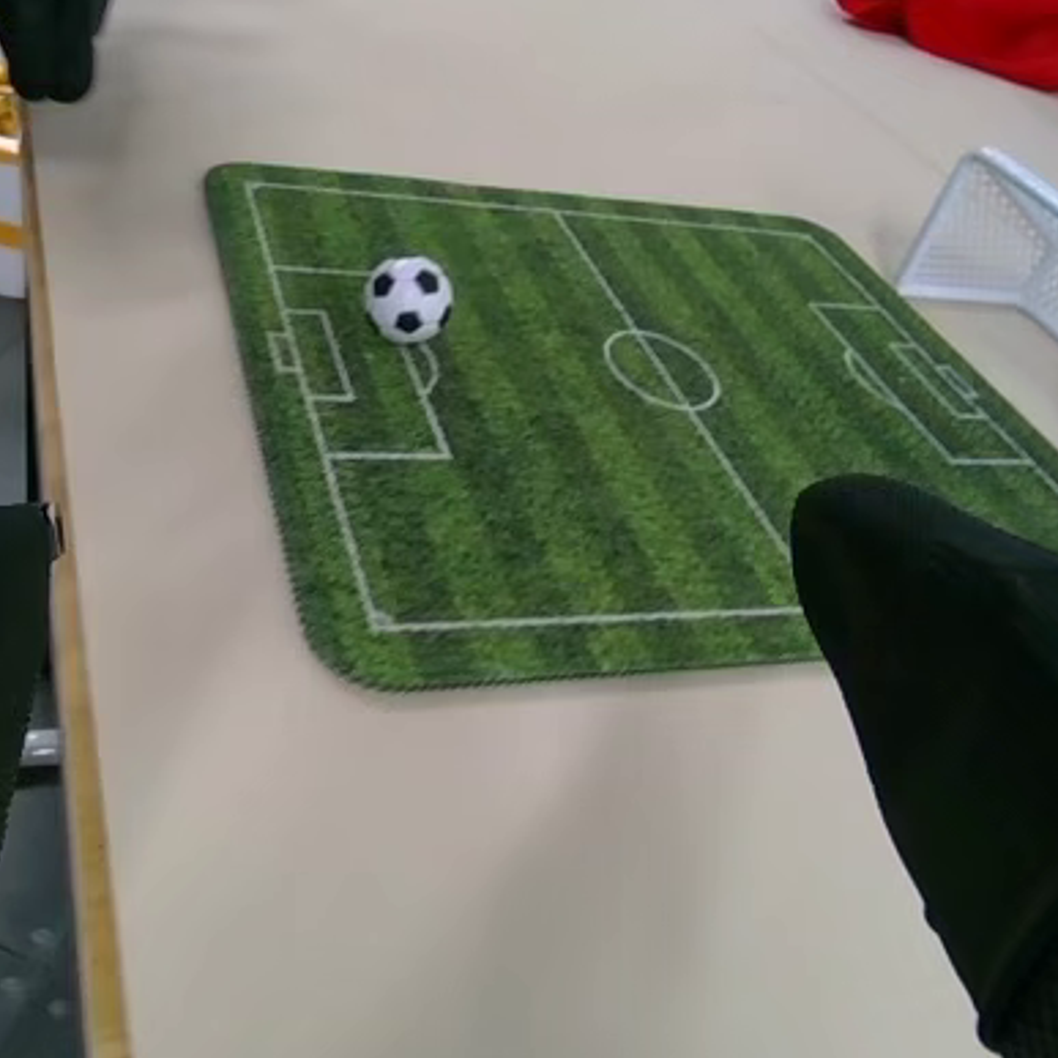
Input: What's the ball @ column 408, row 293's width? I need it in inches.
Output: 0.9 inches
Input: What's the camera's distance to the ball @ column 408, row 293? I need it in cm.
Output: 26.9 centimetres
